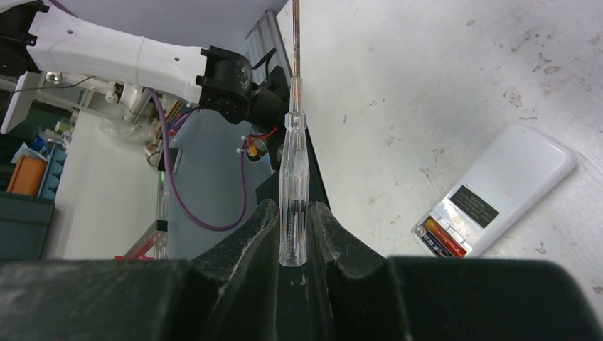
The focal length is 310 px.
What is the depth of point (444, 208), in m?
0.272
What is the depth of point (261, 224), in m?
0.107
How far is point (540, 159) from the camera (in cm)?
22.9
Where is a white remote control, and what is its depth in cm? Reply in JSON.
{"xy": [526, 161], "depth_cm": 23.5}
